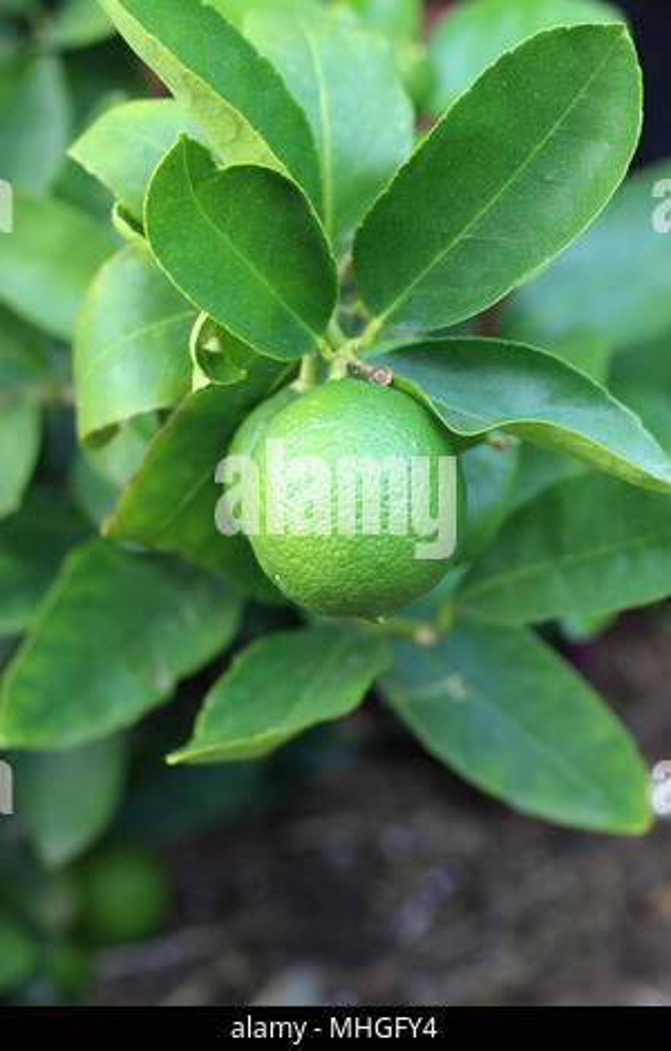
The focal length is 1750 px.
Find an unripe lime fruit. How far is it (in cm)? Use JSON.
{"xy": [347, 508], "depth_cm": 36.0}
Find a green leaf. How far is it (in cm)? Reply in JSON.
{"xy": [504, 180], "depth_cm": 38.7}
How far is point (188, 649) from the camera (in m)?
0.513
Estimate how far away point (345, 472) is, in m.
0.359
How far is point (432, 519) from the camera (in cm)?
36.9
